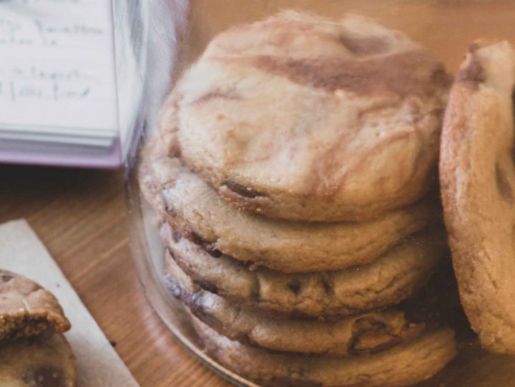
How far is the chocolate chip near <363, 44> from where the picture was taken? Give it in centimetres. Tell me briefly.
Somewhere near 31.1 centimeters.

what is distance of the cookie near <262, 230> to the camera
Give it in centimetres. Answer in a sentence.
The depth is 30.1 centimeters.

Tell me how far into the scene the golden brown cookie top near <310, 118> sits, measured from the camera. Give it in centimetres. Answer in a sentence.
It's about 29.5 centimeters away.

